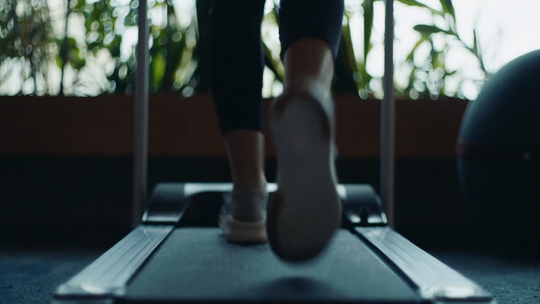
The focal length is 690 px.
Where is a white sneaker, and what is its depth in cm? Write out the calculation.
Position in the image: (302, 178)
Edge pixels: (302, 259), (304, 94)
Apparent size = √((304 - 302)² + (259 - 94)²) = 165 px
True size ≈ 23.4 cm
Distance from the camera = focal length · true size / apparent size = 690 · 23.4 / 165 = 97.9 cm
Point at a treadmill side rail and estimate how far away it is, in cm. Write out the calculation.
Position in the image: (423, 268)
Edge pixels: (356, 227), (490, 301)
Apparent size = √((490 - 356)² + (301 - 227)²) = 153 px
True size ≈ 25.1 cm
Distance from the camera = focal length · true size / apparent size = 690 · 25.1 / 153 = 113.2 cm
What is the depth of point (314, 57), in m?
1.048
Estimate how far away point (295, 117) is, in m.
0.970
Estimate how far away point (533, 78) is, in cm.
159.6
